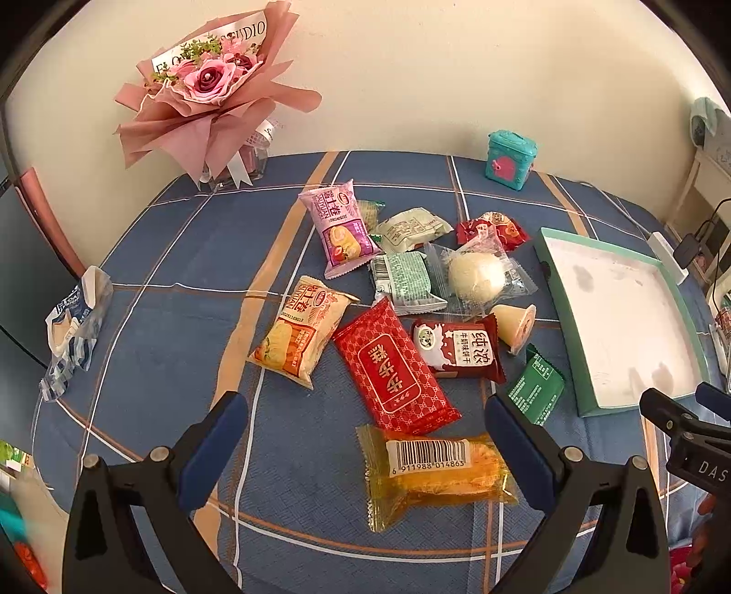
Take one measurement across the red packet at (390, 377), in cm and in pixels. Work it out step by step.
Real size ≈ 5.3 cm
Edge pixels: (362, 395), (421, 358)
Apparent size = sqrt((421 - 362)^2 + (395 - 358)^2) = 70 px
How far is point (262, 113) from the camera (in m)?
0.282
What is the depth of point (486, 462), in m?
0.143
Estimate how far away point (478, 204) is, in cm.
35.7
